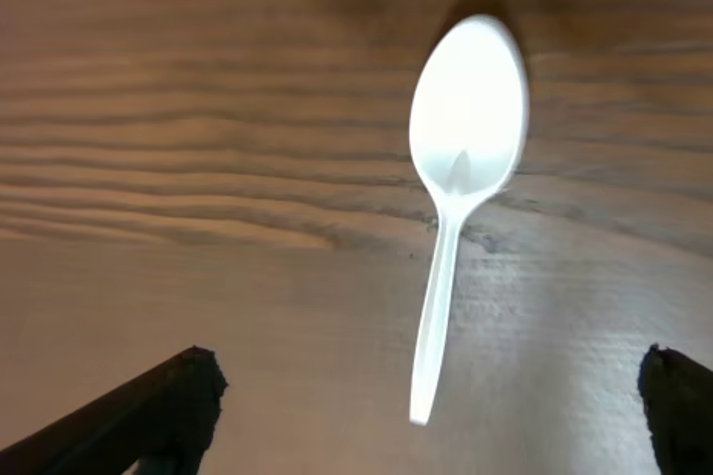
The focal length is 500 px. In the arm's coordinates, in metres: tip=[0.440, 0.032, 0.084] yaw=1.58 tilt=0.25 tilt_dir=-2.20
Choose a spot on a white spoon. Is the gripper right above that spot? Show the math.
White spoon: at (468, 127)
Spot straight below the gripper: (474, 217)
Gap right in the picture ≈ -0.002 m
Gap up in the picture ≈ 0.036 m
Picture right, in the arm's axes = (cos(yaw), sin(yaw)) = (cos(1.58), sin(1.58)) = (-0.009, 1.000)
Picture up, in the arm's axes = (-sin(yaw), cos(yaw)) = (-1.000, -0.009)
Move = gap right × picture right + gap up × picture up = -0.002 × (-0.009, 1.000) + 0.036 × (-1.000, -0.009) = (-0.036, -0.002) m
Target = tip + move = (0.440, 0.032) + (-0.036, -0.002) = (0.404, 0.030) m
Distance to move = √((-0.036)² + (-0.002)²) = 0.036 m
Lined up (within 0.02 m)? 0.036 ≥ 0.02, so no
